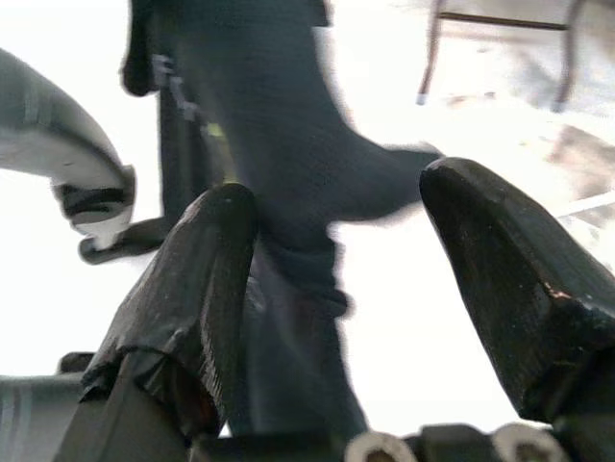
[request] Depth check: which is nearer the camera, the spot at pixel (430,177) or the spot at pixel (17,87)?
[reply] spot at pixel (430,177)
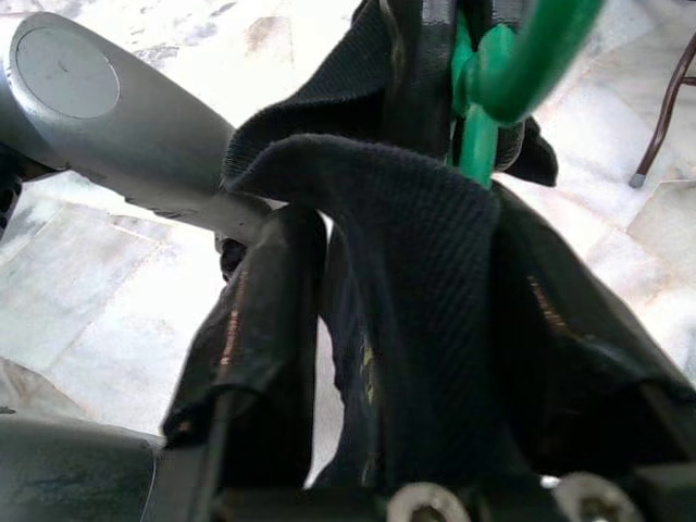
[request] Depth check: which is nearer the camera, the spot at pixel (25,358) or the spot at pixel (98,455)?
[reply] spot at pixel (98,455)
